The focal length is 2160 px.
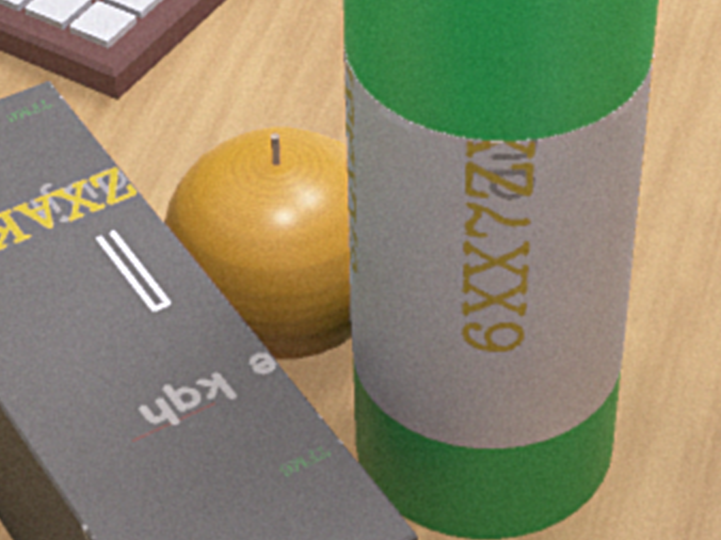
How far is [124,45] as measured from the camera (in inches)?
29.30

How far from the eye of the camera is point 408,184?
0.522 m

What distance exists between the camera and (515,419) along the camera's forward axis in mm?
573

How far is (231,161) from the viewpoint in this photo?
62.9 centimetres

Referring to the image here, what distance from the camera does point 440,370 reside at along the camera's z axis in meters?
0.563
